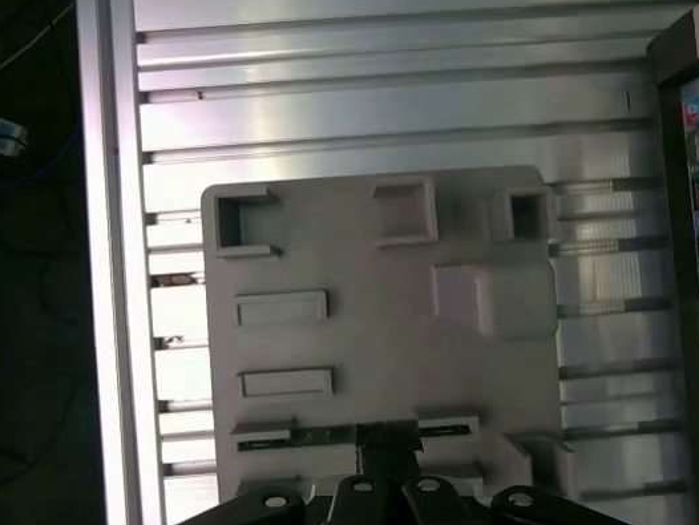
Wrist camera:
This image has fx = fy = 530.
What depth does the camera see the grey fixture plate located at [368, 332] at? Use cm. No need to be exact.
33 centimeters
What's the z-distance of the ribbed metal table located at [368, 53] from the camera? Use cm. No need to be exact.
34 centimeters
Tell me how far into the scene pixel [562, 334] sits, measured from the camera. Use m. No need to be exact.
0.34 meters
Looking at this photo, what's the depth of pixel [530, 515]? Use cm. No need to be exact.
11 centimeters
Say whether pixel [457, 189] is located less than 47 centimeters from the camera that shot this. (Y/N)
Y
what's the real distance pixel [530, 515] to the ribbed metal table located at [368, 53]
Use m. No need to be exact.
0.30 meters
